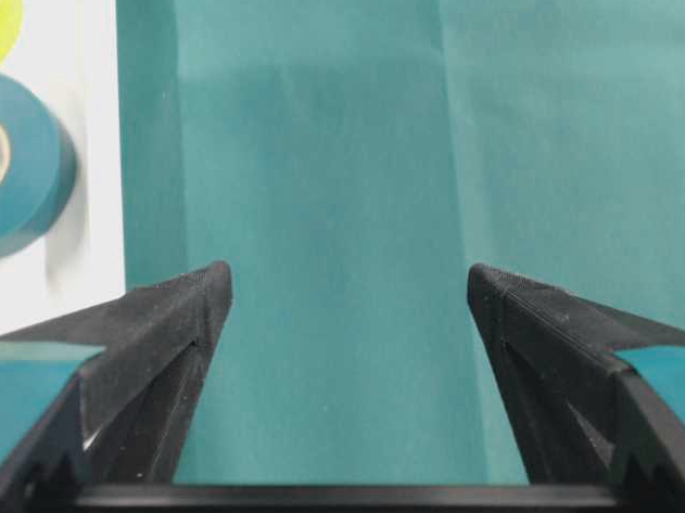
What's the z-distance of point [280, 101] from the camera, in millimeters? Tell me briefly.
The camera sees point [280, 101] at a depth of 280 millimeters.

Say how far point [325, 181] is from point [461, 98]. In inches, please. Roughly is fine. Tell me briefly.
Point [461, 98] lies at a distance from point [325, 181] of about 3 inches.

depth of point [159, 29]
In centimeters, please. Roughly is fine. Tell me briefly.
From where the picture was taken, point [159, 29] is about 28 centimeters away.

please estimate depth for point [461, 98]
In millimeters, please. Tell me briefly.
Seen from the camera, point [461, 98] lies at a depth of 282 millimeters.

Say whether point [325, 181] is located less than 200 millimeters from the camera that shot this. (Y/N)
N

